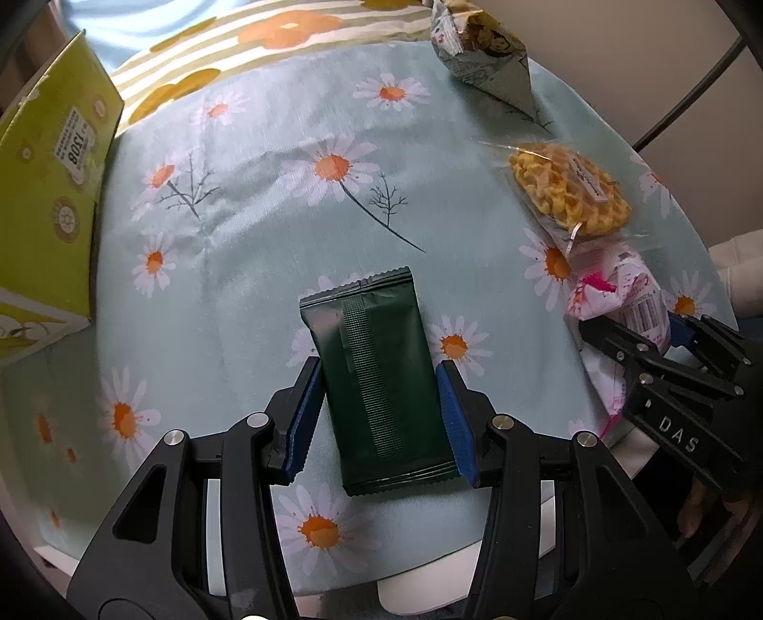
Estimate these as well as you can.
Q: Can you estimate how wide the dark green snack packet actually is?
A: 4.3 cm
